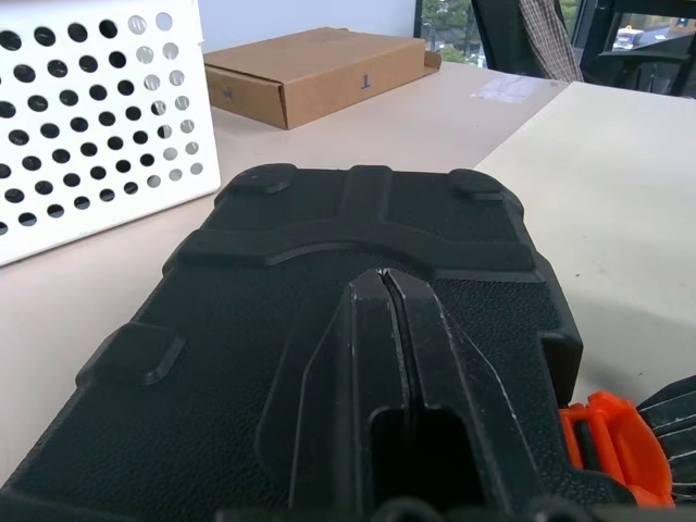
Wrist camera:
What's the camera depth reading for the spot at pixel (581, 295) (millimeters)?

205 mm

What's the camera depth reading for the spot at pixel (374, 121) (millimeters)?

401 mm

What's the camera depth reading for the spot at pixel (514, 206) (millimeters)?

168 mm

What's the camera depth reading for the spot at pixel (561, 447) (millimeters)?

78 mm

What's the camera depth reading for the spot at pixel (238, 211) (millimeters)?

170 mm

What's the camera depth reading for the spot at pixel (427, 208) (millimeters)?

163 mm

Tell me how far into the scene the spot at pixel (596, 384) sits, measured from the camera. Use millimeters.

163 mm

